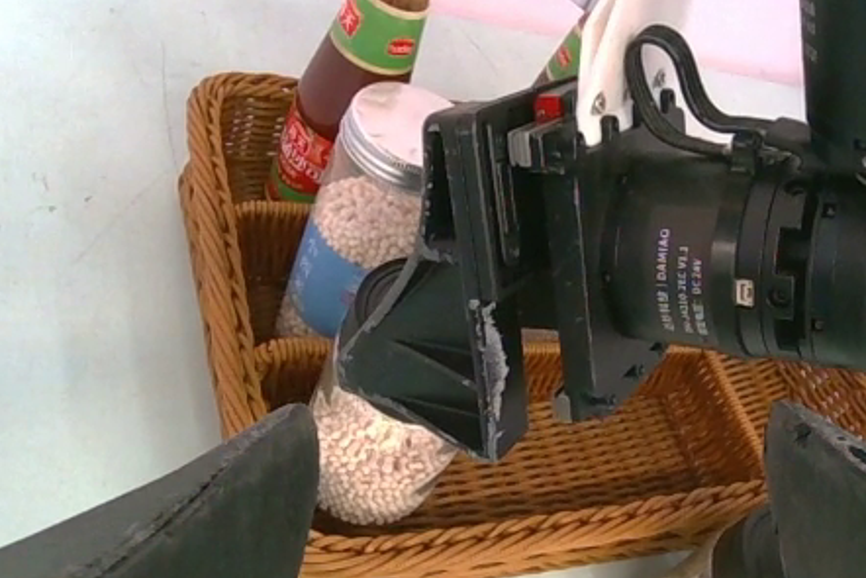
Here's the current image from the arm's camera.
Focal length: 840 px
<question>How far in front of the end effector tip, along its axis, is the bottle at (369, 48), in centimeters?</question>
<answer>Approximately 26 cm</answer>
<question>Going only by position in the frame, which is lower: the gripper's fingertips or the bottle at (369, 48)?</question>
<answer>The gripper's fingertips</answer>
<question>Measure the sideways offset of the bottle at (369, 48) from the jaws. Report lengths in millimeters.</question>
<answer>80 mm to the left</answer>
